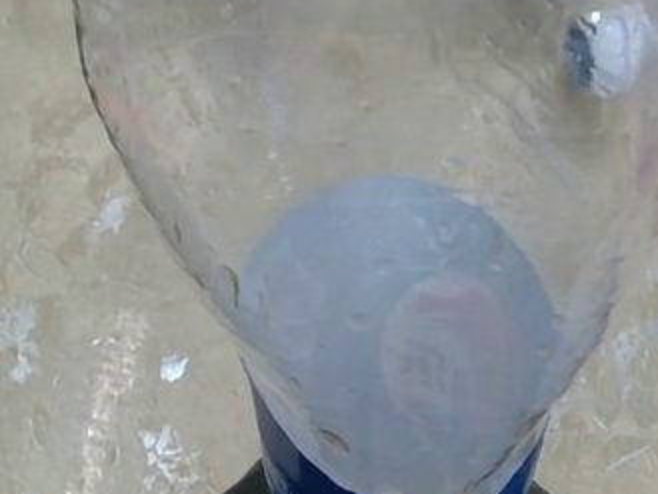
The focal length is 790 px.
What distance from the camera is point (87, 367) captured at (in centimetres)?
28.0

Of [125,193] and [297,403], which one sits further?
[125,193]

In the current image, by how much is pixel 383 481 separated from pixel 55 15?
0.279 m

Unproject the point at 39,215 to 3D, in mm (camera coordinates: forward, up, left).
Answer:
(291, 10, 102)

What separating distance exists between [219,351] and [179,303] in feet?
0.073

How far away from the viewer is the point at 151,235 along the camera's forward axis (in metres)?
0.291

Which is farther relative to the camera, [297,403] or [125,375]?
[125,375]

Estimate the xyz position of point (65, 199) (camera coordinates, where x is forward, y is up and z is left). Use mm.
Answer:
(292, 16, 93)

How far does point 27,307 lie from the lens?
0.284 metres

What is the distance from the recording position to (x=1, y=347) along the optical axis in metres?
0.280

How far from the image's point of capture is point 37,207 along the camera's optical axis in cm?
29.1

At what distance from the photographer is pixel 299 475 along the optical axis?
0.075 metres

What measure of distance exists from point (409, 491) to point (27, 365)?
239mm

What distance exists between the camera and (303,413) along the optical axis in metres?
0.072

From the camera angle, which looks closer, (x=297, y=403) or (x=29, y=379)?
(x=297, y=403)

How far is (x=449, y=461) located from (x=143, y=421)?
225 millimetres

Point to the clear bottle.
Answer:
(347,153)

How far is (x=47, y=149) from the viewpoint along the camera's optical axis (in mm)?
296
